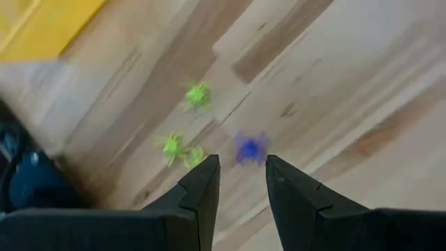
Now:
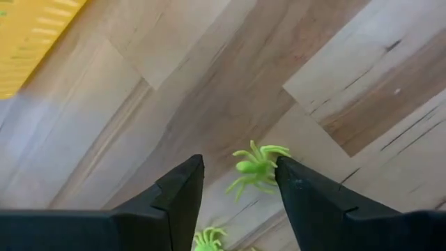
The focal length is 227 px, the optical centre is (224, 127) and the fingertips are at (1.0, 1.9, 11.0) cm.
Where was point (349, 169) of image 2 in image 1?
[244, 93]
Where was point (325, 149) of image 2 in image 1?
[232, 83]
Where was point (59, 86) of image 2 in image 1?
[84, 53]
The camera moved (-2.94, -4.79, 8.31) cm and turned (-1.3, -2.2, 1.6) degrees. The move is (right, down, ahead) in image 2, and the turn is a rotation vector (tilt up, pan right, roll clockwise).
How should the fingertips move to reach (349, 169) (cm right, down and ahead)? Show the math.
Match in image 1: (244, 93)
Lens distortion: small
Without the rotation = (244, 93) rotated by (1.3, 2.2, -1.6) degrees = (252, 87)
Disparity in x = 252 − 349 = -97 px
Pixels from centre = 252 − 224 = 28 px
Depth = (focal length × move right − pixels from centre × move ahead) ÷ disparity = (227 × (-2.94) − 28 × 8.31) ÷ (-97) = (-667.38 − 232.68) ÷ (-97) = -900.06 ÷ (-97) = 9.3 cm
Right of the camera = (x − centre x) × depth ÷ focal length = (349 − 224) × 9.3 ÷ 227 = 5.1 cm
Down from the camera = (y − centre y) × depth ÷ focal length = (169 − 127) × 9.3 ÷ 227 = 1.7 cm
Offset = (right, down, depth) − fingertips = (5.1, 1.7, 9.3) − (1.0, 1.9, 11.0) = (4.1, -0.2, -1.7) cm
Between the fingers? maybe
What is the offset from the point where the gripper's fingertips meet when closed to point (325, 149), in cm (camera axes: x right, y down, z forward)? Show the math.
Match in image 1: (232, 83)
Lens distortion: small
Without the rotation = (232, 83) rotated by (1.3, 2.2, -1.6) degrees = (239, 77)
Disparity in x = 239 − 325 = -86 px
Pixels from centre = 239 − 224 = 15 px
Depth = (focal length × move right − pixels from centre × move ahead) ÷ disparity = (227 × (-2.94) − 15 × 8.31) ÷ (-86) = (-667.38 − 124.65) ÷ (-86) = -792.03 ÷ (-86) = 9.2 cm
Right of the camera = (x − centre x) × depth ÷ focal length = (325 − 224) × 9.2 ÷ 227 = 4.1 cm
Down from the camera = (y − centre y) × depth ÷ focal length = (149 − 127) × 9.2 ÷ 227 = 0.9 cm
Offset = (right, down, depth) − fingertips = (4.1, 0.9, 9.2) − (1.0, 1.9, 11.0) = (3.1, -1.0, -1.8) cm
Between the fingers? maybe
